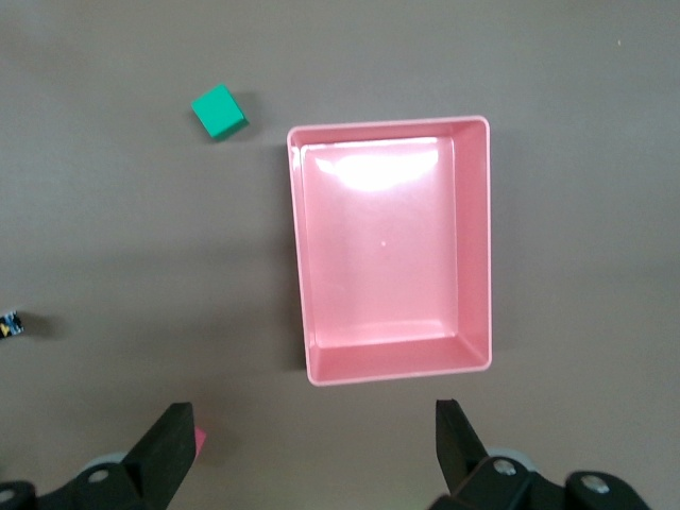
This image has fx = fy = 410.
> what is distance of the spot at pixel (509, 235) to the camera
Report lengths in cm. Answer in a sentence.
In camera coordinates, the spot at pixel (509, 235) has a depth of 61.1 cm.
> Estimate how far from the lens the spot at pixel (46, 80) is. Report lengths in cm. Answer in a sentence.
Seen from the camera, the spot at pixel (46, 80) lies at a depth of 53.6 cm.
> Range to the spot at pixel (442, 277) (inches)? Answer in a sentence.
The camera is separated from the spot at pixel (442, 277) by 24.2 in.
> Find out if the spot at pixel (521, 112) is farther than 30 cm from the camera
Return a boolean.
True
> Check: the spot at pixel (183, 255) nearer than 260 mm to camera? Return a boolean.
False
